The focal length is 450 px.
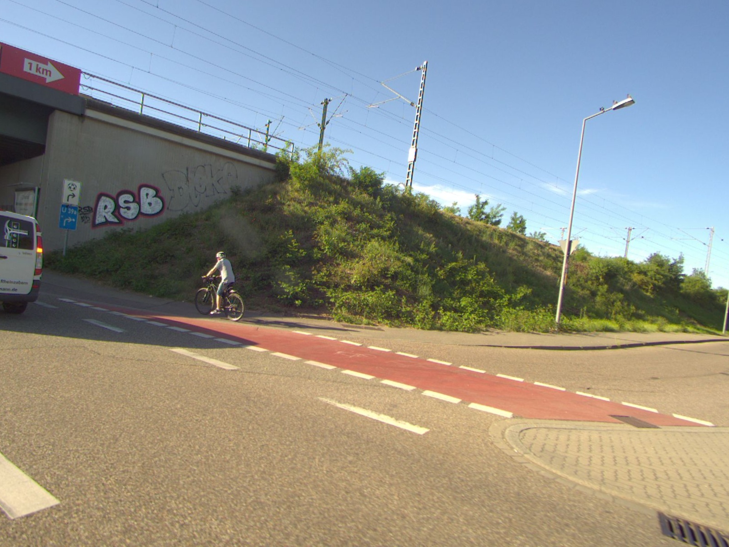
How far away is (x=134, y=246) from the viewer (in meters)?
17.1

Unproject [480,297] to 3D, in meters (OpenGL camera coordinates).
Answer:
(5.21, -1.04, -20.52)

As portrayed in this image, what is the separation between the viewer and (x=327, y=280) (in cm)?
1597

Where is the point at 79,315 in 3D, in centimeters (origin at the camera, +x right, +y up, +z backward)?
(-579, -82, -879)

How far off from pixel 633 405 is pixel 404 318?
7.73 metres

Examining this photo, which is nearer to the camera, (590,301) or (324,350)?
(324,350)

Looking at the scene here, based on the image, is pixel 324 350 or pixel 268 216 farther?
pixel 268 216

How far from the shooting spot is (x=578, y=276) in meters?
34.3

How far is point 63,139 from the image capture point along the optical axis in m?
17.4

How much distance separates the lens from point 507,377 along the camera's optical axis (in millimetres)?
8547

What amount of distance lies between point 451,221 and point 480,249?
3.40m

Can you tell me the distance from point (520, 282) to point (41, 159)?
25.0 meters

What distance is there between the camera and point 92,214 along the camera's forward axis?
59.8ft

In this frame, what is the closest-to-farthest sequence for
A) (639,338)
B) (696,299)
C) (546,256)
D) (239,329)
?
(239,329) < (639,338) < (546,256) < (696,299)

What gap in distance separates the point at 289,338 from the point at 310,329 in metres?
2.05

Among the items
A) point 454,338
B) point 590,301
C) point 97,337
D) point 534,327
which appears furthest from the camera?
point 590,301

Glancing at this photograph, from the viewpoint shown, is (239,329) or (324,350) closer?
(324,350)

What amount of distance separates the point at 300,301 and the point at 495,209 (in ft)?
146

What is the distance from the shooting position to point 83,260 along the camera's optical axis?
16108mm

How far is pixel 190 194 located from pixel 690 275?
6087cm

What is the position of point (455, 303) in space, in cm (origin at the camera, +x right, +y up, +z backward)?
(335, -106, -1678)

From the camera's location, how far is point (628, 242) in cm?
7717

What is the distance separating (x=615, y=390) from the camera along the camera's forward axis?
28.9 feet
